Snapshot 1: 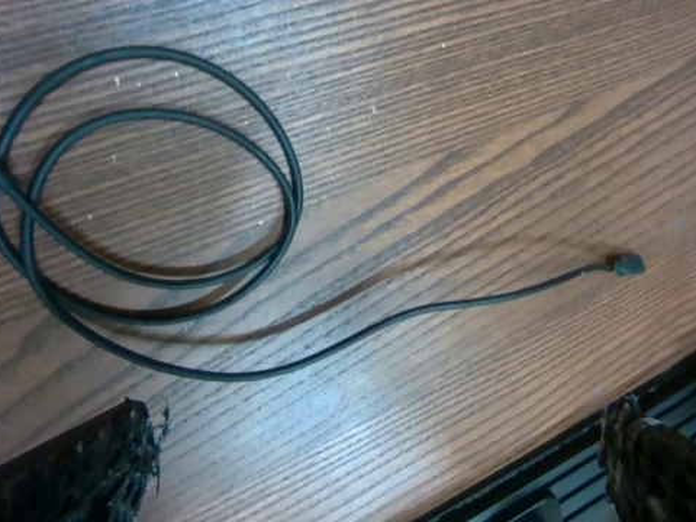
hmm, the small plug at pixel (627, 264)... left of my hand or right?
right
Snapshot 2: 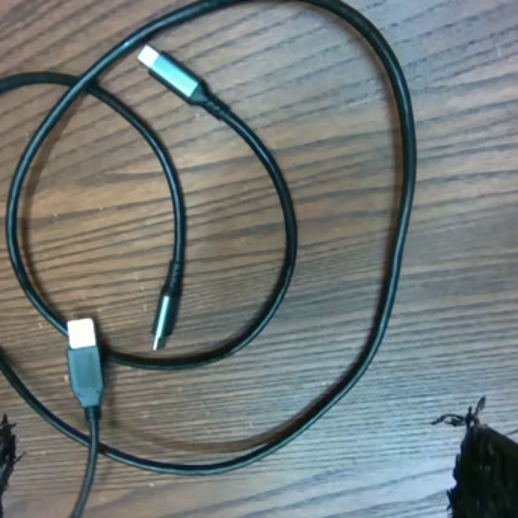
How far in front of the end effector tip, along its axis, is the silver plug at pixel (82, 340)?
about 0.132 metres
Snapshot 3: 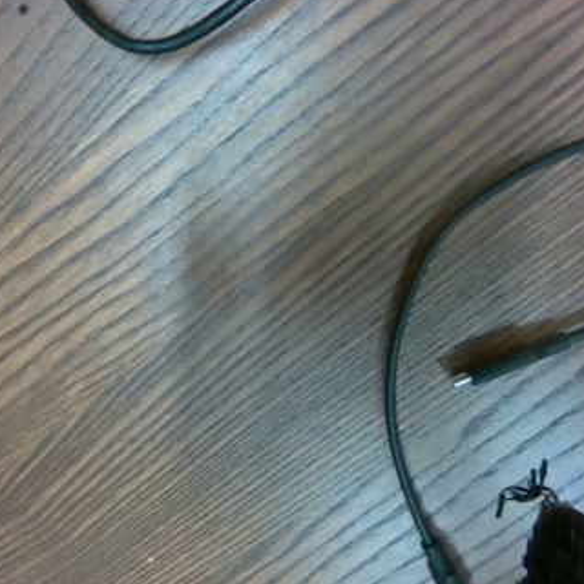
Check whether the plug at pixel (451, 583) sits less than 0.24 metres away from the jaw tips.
yes
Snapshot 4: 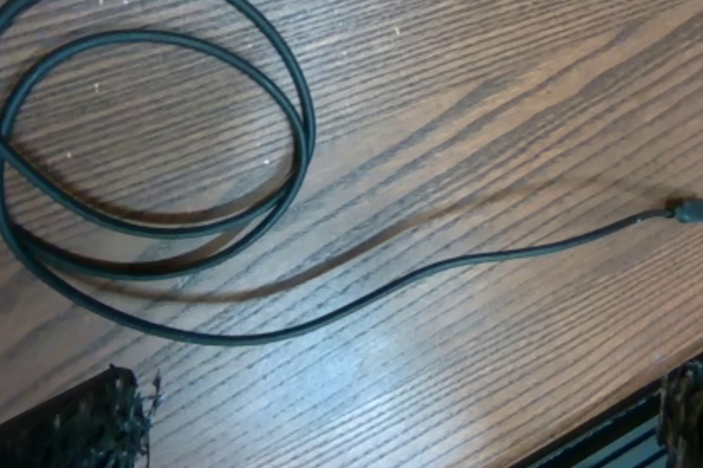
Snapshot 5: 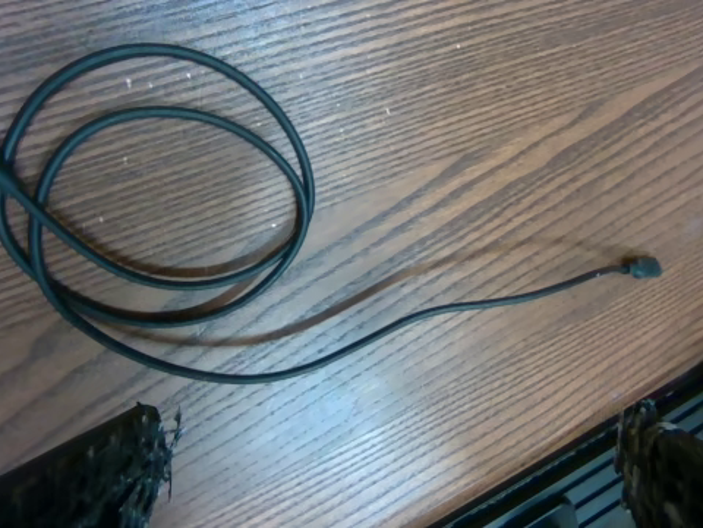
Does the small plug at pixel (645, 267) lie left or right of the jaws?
right
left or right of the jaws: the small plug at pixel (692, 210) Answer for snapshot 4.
right
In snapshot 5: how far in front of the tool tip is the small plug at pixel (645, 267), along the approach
about 0.179 metres
